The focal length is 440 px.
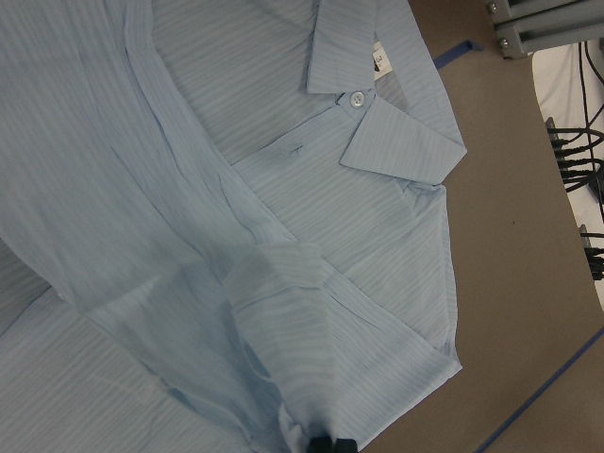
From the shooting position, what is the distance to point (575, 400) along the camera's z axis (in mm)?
555

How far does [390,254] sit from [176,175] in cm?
19.9

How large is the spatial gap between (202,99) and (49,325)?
7.25 inches

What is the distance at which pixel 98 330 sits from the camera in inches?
11.98

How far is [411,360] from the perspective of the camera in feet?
1.391

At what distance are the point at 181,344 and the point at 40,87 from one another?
0.184 metres

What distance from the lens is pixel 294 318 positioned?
7.70 inches

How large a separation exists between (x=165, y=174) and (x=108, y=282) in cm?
8.3

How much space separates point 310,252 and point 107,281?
15.1 centimetres

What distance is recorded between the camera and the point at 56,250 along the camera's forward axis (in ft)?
0.933

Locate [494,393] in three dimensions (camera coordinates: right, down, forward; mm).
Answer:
(214, 183, 489)

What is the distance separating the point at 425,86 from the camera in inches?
14.89

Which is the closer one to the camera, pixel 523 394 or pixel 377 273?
pixel 377 273

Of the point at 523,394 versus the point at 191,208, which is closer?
the point at 191,208

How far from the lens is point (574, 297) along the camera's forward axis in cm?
51.7

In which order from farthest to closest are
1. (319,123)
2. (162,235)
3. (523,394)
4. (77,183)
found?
(523,394), (319,123), (162,235), (77,183)

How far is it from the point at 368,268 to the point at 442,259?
8.3cm

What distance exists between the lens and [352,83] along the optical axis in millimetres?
349

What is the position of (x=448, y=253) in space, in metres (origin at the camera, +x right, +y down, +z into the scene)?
(0.142, 0.024, 0.426)

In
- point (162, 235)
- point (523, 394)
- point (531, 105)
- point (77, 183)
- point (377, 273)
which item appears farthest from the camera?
point (523, 394)

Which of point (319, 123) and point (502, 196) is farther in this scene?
point (502, 196)

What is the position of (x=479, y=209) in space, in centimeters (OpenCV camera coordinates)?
(17.5, -2.0, 43.3)

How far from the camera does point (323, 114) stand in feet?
1.133
